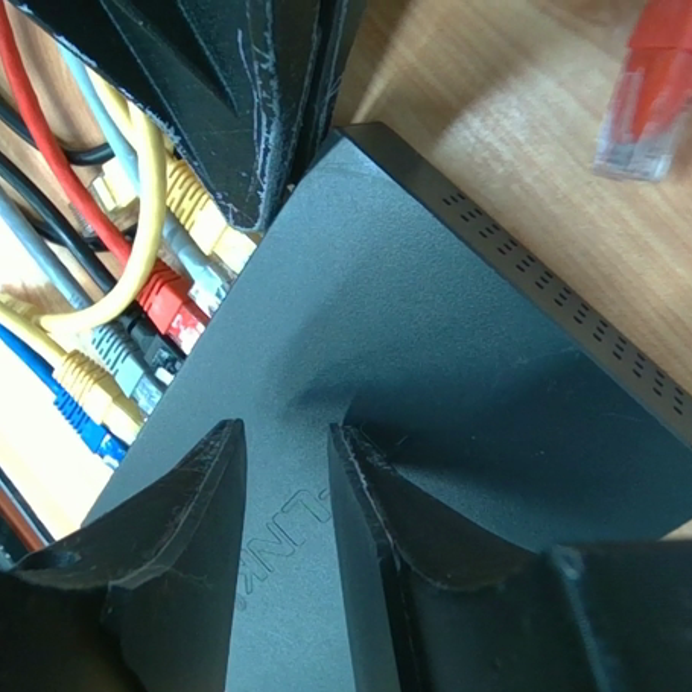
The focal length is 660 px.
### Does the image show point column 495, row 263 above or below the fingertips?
Above.

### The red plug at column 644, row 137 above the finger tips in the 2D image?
Yes.

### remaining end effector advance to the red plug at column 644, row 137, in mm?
30 mm.

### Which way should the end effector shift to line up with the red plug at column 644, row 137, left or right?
Right.

